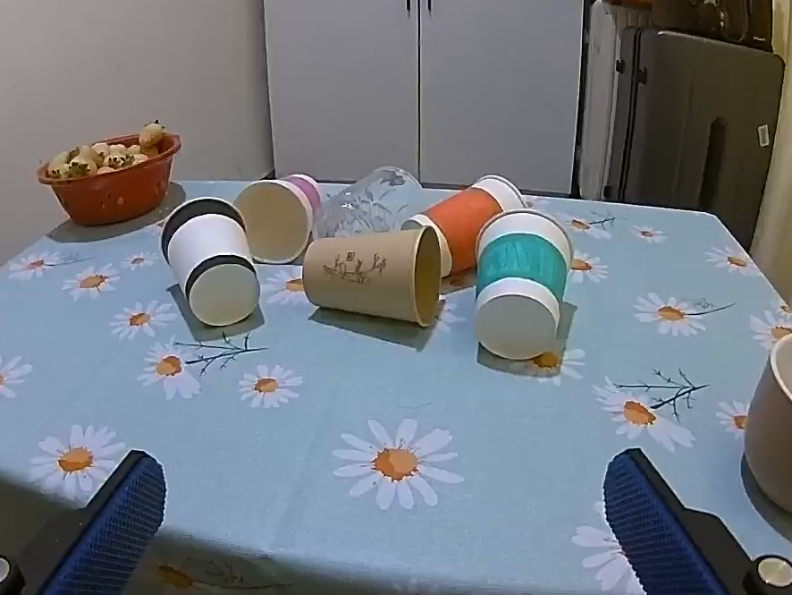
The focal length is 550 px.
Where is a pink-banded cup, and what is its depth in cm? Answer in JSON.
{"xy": [279, 218], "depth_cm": 47.0}
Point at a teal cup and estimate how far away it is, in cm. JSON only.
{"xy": [520, 284], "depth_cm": 33.2}
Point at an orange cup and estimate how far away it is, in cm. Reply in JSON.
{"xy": [463, 221], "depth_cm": 43.0}
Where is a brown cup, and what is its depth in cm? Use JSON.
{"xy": [373, 272], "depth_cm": 36.8}
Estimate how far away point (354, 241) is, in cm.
38.7
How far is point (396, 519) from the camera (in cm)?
25.0
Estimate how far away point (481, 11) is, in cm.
147.1
